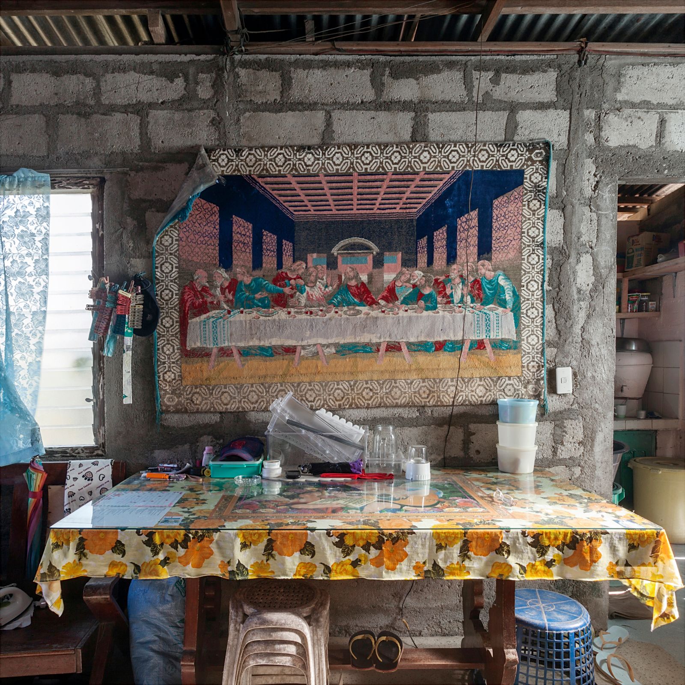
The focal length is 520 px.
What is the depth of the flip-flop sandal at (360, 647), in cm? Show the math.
Edges: (362, 630), (362, 669)
Physical span across the line of sight ≈ 16.6 cm
Span in the image = 669 − 630 = 39 px
Depth = focal length × physical span ÷ span in the image = 520 × 16.6 ÷ 39 = 221.3 cm
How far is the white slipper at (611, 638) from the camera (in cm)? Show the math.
Edges: (593, 646), (628, 632)
Physical span across the line of sight ≈ 19.0 cm
Span in the image = √((628 − 593)² + (646 − 632)²) = 38 px
Depth = focal length × physical span ÷ span in the image = 520 × 19.0 ÷ 38 = 260.0 cm
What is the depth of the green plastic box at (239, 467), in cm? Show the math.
Edges: (209, 468), (262, 464)
Physical span across the line of sight ≈ 24.3 cm
Span in the image = √((262 − 209)² + (468 − 464)²) = 53 px
Depth = focal length × physical span ÷ span in the image = 520 × 24.3 ÷ 53 = 238.4 cm
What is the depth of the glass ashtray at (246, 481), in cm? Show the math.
Edges: (234, 480), (261, 480)
Physical span across the line of sight ≈ 12.2 cm
Span in the image = 261 − 234 = 27 px
Depth = focal length × physical span ÷ span in the image = 520 × 12.2 ÷ 27 = 235.0 cm
